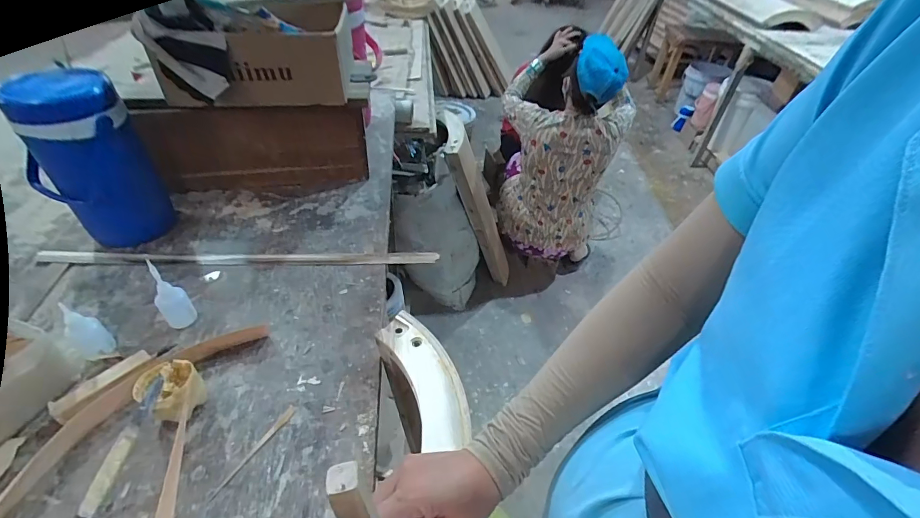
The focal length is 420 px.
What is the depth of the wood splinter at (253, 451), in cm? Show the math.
Opposite edges: (295, 407), (209, 496)
True size ≈ 13.0 cm
Apparent size = √((295 - 209)² + (496 - 407)²) = 124 px
Depth = focal length · true size / apparent size = 420 · 13.0 / 124 = 44.0 cm
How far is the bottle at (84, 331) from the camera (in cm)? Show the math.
Opposite edges: (58, 303), (108, 357)
True size ≈ 8.6 cm
Apparent size = √((108 - 58)² + (357 - 303)²) = 74 px
Depth = focal length · true size / apparent size = 420 · 8.6 / 74 = 48.8 cm
